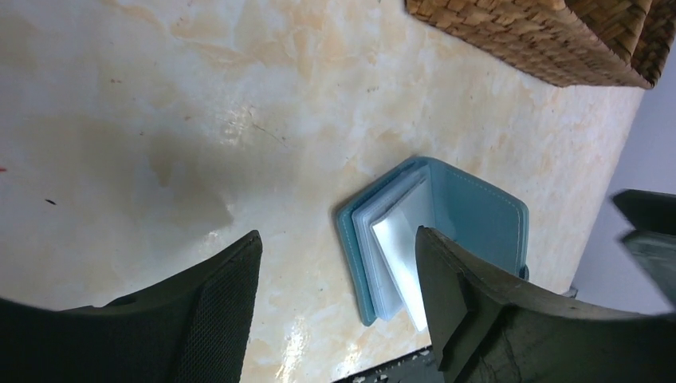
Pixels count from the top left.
Between the spot at (489, 343) and the spot at (584, 80), the more distant from the lens is the spot at (584, 80).
Weighing the spot at (239, 251) against the spot at (301, 23) for camera distance, the nearer is the spot at (239, 251).
From the lens, the spot at (330, 324) is about 23 cm away.
Checking the spot at (288, 90) against the spot at (614, 152), the farther from the camera turns out to be the spot at (614, 152).
